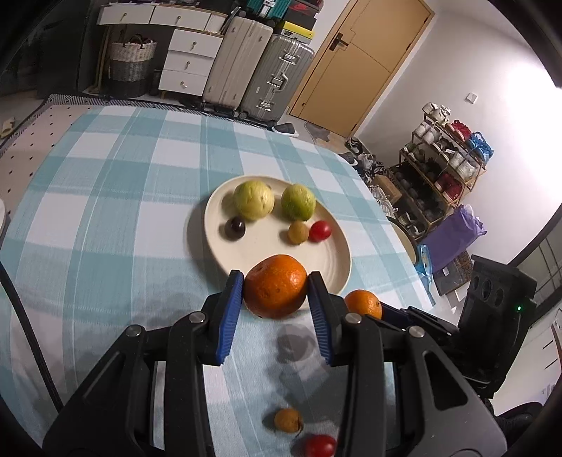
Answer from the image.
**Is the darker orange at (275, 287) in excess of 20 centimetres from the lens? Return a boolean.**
False

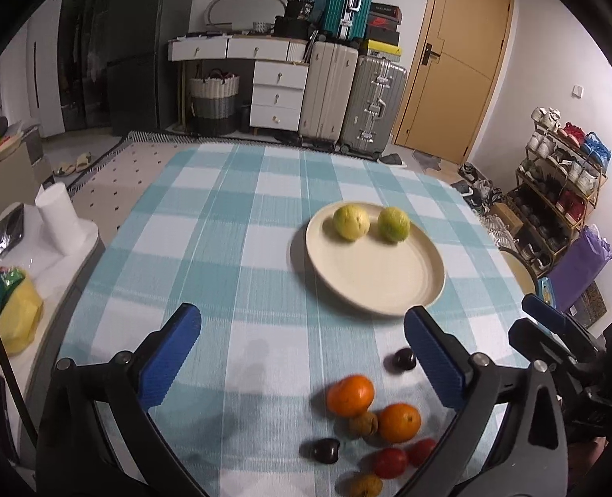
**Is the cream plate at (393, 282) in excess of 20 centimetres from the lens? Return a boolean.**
True

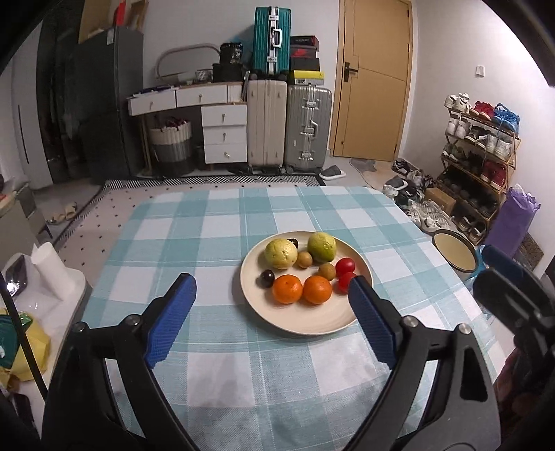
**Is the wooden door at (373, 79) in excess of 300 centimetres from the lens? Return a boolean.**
False

